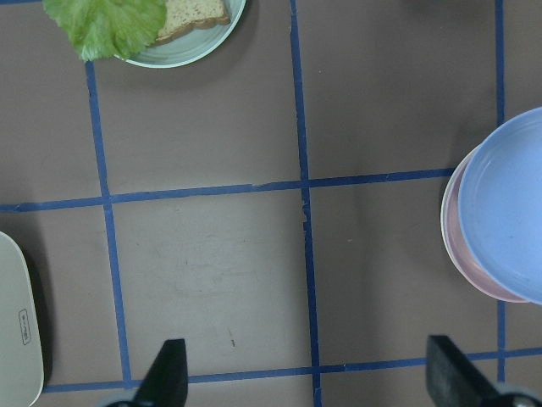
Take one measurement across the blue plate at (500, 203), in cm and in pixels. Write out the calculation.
Real size ≈ 18.1 cm
Opposite edges: (500, 126), (500, 284)
Size in pixels = 284 - 126 = 158 px
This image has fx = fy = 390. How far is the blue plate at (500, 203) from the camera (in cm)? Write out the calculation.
Distance = focal length × real size / size in pixels = 390 × 18.1 / 158 = 44.7 cm
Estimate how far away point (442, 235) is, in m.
0.47
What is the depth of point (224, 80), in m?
0.46
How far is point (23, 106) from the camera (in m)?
0.46
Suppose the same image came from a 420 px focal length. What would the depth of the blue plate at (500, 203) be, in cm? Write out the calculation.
Distance = focal length × real size / size in pixels = 420 × 18.1 / 158 = 48.1 cm
